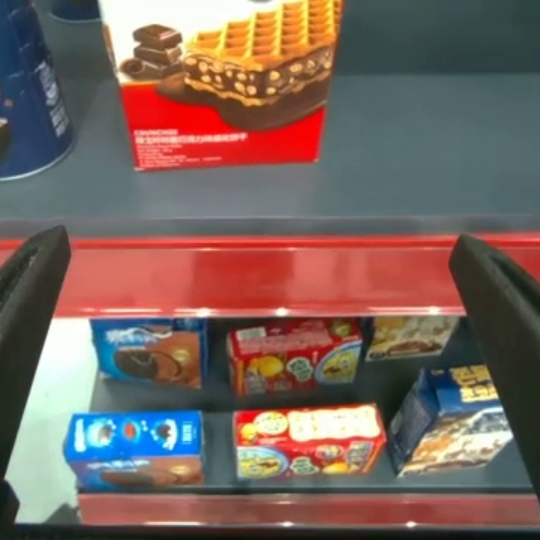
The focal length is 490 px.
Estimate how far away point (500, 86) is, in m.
0.282
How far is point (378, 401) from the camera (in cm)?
53.8
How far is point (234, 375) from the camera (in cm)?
52.5
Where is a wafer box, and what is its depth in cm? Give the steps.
Position in the image: (222, 60)
Endpoints: (120, 84), (329, 84)
Size in the image = 329 - 120 = 209 px
Actual size ≈ 8.9 cm
Distance from the camera = focal length * actual size / size in the image = 490 * 8.9 / 209 = 20.9 cm
